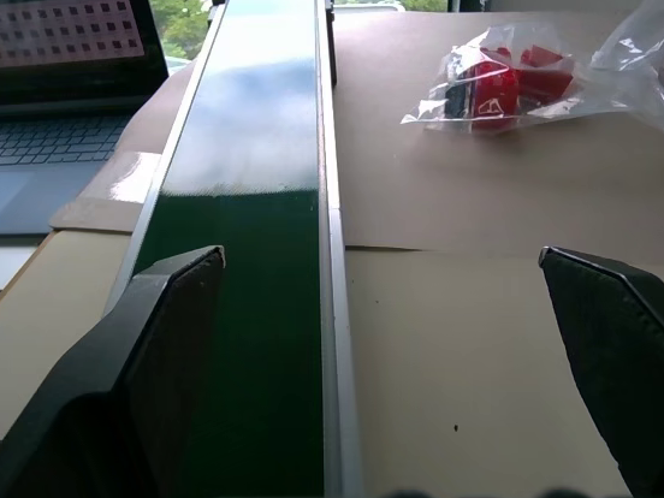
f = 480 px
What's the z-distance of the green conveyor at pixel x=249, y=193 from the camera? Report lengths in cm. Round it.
Around 22 cm.
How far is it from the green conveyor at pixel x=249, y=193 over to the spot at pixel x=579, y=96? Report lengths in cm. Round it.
Around 28 cm.
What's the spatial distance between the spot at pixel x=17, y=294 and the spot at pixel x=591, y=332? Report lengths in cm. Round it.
Around 29 cm.
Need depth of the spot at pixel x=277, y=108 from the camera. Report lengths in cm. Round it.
Around 27 cm.
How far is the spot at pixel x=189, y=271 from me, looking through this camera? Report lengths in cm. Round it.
Around 8 cm.
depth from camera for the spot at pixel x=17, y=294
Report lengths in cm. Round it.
Around 27 cm.
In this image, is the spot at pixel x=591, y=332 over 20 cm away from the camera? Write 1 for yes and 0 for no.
0
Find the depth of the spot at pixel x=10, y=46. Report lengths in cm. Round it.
Around 56 cm.
